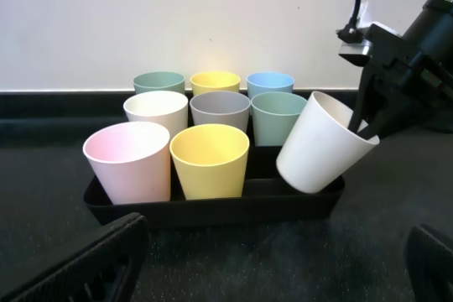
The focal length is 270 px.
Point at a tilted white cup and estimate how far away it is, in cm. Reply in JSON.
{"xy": [323, 143], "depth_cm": 23.8}
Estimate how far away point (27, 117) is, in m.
0.465
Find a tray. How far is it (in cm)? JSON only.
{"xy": [251, 209], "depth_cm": 27.1}
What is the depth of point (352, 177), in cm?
36.7
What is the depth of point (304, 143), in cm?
24.9
